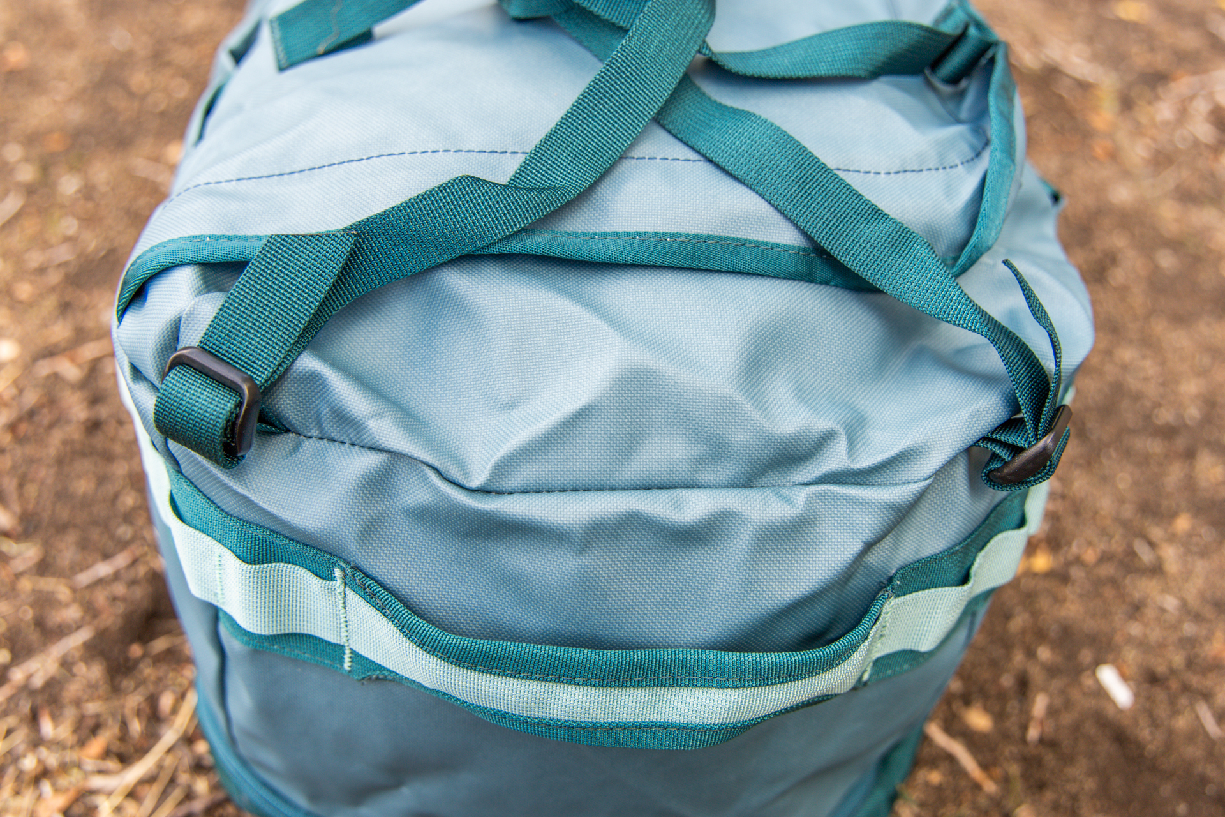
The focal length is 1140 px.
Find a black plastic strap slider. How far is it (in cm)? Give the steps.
Location: (230, 382)
Endpoints: (193, 347), (254, 441)
Size in pixels = √((254 - 193)² + (441 - 347)²) = 112 px
Real size ≈ 3.6 cm
Distance from the camera = focal length × real size / size in pixels = 1140 × 3.6 / 112 = 36.6 cm
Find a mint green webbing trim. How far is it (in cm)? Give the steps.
Location: (559, 675)
Endpoints: (191, 587), (934, 646)
Size in pixels = √((934 - 191)² + (646 - 587)²) = 745 px
Real size ≈ 25.4 cm
Distance from the camera = focal length × real size / size in pixels = 1140 × 25.4 / 745 = 38.9 cm
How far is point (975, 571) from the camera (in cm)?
43.0
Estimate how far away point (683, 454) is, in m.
0.39
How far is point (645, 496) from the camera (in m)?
0.39
